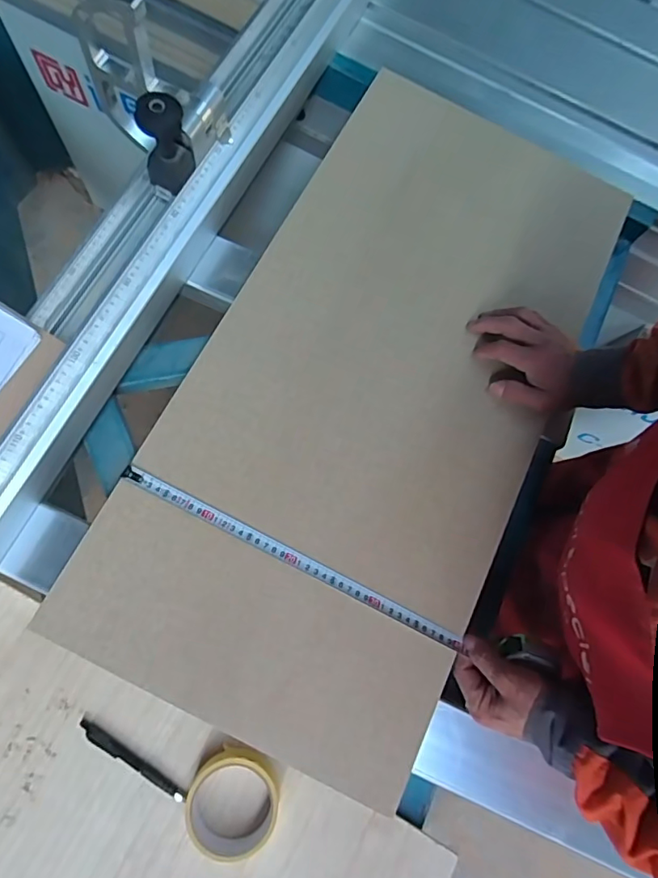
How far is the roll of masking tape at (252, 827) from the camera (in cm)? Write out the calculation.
Edge pixels: (231, 741), (231, 862)
Real size across the view ≈ 12.1 cm
Apparent size = 862 − 741 = 121 px
Focal length ≈ 510 px
Distance = focal length × real size / apparent size = 510 × 12.1 / 121 = 51.0 cm
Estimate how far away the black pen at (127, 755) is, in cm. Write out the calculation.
Edge pixels: (80, 723), (184, 800)
Real size across the view ≈ 13.4 cm
Apparent size = √((184 − 80)² + (800 − 723)²) = 129 px
Distance = focal length × real size / apparent size = 510 × 13.4 / 129 = 53.0 cm
